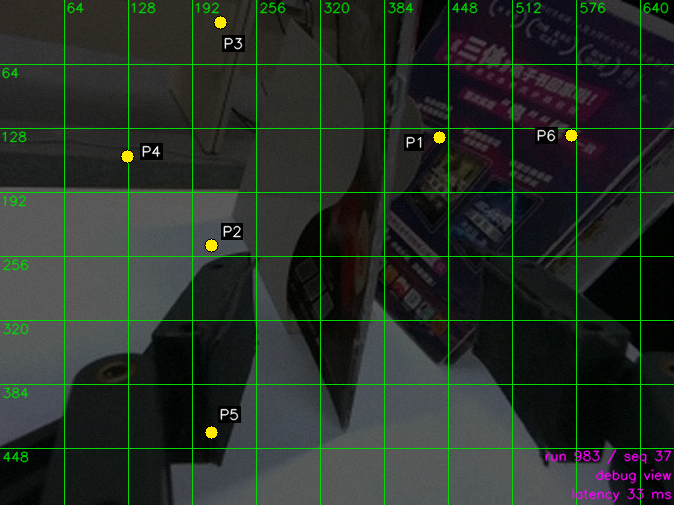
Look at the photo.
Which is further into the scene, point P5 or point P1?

point P1

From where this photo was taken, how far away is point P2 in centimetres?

approximately 37.1 cm

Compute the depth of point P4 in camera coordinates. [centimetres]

approximately 157.6 cm

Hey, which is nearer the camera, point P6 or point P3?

point P6

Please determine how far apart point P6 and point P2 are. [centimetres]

approximately 27.9 cm

